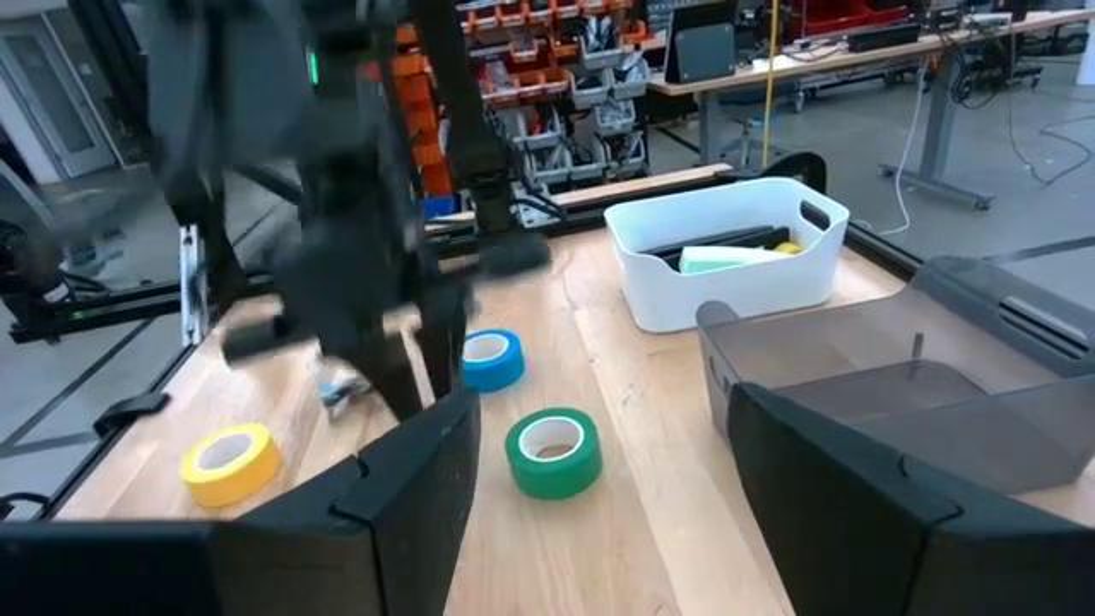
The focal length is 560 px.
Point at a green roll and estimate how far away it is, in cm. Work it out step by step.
Position in the image: (553, 445)
Endpoints: (511, 465), (597, 443)
Size in pixels = sqrt((597 - 511)**2 + (465 - 443)**2) = 89 px
Actual size ~ 5.6 cm
Distance from the camera = focal length * actual size / size in pixels = 560 * 5.6 / 89 = 35.2 cm
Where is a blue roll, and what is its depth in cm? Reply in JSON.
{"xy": [491, 361], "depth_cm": 45.2}
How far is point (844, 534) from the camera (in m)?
0.07
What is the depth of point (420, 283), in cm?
28.3
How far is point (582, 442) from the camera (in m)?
0.35
